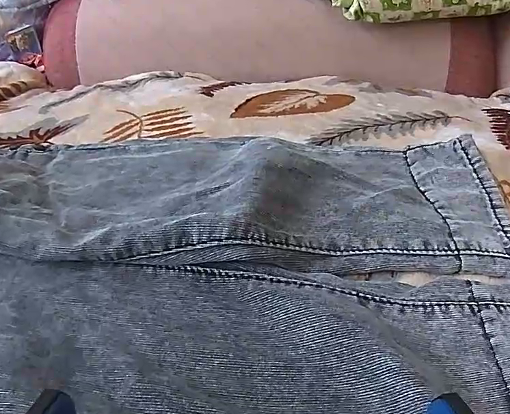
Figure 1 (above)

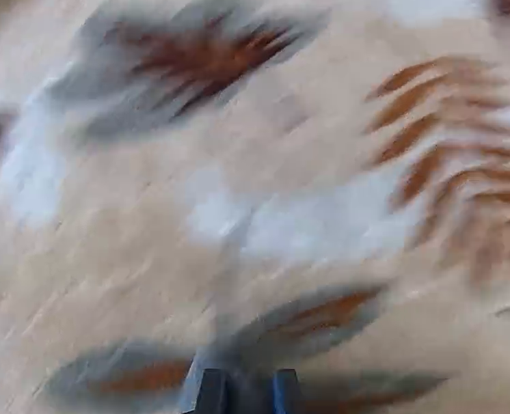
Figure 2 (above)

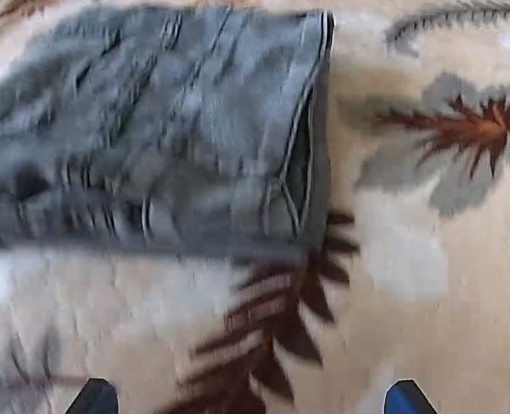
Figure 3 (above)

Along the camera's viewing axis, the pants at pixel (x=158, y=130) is 21cm out.
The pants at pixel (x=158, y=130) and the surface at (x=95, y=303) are 9cm apart.
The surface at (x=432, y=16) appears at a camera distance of 36cm.
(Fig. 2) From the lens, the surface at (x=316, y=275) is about 18cm away.
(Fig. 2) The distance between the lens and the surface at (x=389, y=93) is 23cm.
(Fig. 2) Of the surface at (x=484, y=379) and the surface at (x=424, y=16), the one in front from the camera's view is the surface at (x=484, y=379).
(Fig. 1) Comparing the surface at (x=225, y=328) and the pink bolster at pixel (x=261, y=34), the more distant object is the pink bolster at pixel (x=261, y=34).
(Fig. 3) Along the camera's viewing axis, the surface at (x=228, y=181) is 19cm out.
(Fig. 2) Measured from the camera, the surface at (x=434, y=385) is 16cm away.
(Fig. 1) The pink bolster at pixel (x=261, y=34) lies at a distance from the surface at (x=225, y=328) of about 54cm.
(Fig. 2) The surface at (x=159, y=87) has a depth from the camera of 22cm.
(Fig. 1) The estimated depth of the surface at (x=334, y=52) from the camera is 63cm.
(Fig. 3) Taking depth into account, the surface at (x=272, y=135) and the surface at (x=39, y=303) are 15cm apart.
